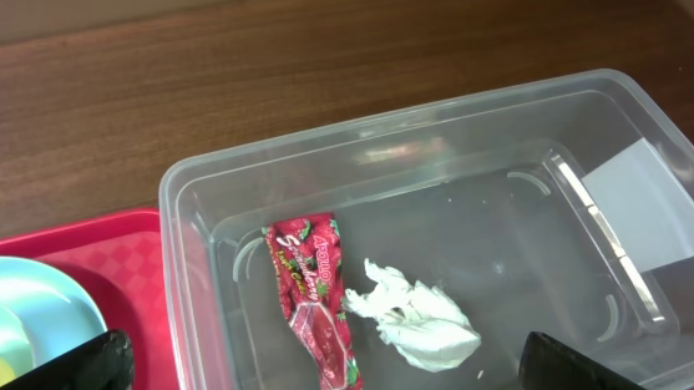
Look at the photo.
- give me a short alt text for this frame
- A clear plastic bin on a wooden table holds a red wrapper and a crumpled white tissue, with a red tray beside it.
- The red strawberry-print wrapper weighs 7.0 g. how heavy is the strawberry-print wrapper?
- It weighs 7.0 g.
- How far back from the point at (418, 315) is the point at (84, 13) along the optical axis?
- My estimate is 11.6cm.
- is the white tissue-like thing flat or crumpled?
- crumpled up
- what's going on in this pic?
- A gripper is over a clear plastic bin with a red strawberry-print wrapper and a crumpled white tissue in it, next to a red tray with a light blue round dish on a wooden table.
